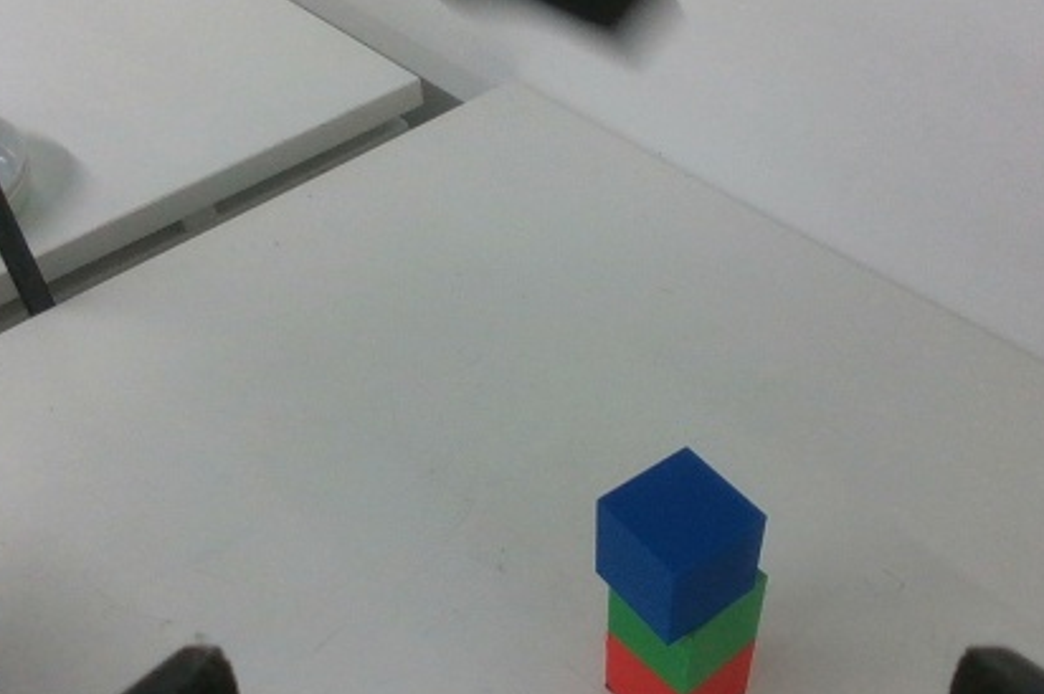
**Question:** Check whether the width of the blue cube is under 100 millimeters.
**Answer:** Yes.

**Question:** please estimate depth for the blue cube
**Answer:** Around 460 millimeters.

